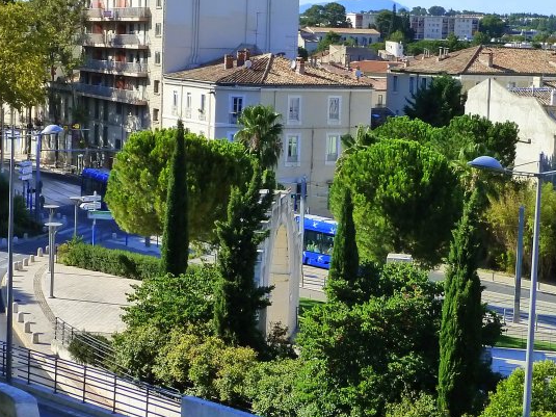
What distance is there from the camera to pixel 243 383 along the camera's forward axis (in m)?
24.0

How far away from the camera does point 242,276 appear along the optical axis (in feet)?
84.5

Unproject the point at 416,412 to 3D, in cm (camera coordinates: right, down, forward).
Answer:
(260, 385, 2138)

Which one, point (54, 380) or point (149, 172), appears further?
point (149, 172)

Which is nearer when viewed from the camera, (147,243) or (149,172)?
(149,172)

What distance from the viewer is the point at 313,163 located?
59839 millimetres

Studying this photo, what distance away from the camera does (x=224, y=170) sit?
4168 centimetres

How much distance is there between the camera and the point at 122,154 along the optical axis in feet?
142

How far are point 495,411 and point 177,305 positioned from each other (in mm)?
10059

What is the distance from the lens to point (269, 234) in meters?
27.3

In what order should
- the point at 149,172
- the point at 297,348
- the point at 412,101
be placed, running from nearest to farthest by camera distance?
the point at 297,348 < the point at 149,172 < the point at 412,101

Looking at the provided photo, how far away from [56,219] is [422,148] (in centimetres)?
2076

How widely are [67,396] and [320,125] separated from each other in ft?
122

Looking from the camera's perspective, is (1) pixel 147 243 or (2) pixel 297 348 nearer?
(2) pixel 297 348

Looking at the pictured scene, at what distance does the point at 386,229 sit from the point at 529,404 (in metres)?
25.9

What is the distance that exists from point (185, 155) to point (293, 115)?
22.4m

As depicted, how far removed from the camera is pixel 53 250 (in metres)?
37.5

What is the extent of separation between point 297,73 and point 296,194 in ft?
22.2

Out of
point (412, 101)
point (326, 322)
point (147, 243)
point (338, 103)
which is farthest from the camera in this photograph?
point (412, 101)

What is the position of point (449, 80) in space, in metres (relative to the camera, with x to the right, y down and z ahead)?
(11.17, -8.38, 72.55)

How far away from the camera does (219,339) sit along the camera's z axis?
83.9ft

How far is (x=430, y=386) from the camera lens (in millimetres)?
22543

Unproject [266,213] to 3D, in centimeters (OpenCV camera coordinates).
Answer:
(-31, 13, 2931)
